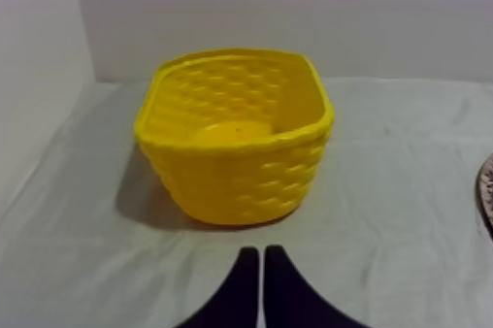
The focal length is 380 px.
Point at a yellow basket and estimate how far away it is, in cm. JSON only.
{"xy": [234, 121], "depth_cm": 54.0}
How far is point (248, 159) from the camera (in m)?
0.315
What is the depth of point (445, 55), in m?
0.628
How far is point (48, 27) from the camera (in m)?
0.504
